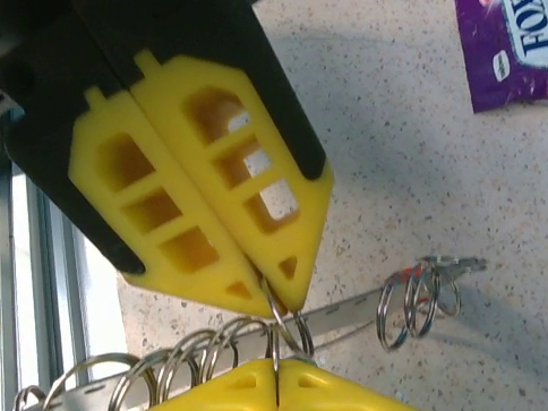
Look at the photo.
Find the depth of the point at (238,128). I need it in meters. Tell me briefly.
Roughly 0.085 m from the viewpoint.
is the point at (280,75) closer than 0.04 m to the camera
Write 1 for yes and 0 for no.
0
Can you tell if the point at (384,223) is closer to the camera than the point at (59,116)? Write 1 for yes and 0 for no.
0
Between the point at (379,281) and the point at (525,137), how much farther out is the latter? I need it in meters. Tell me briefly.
It's 0.048 m deeper.
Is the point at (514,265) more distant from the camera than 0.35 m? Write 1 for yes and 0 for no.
0
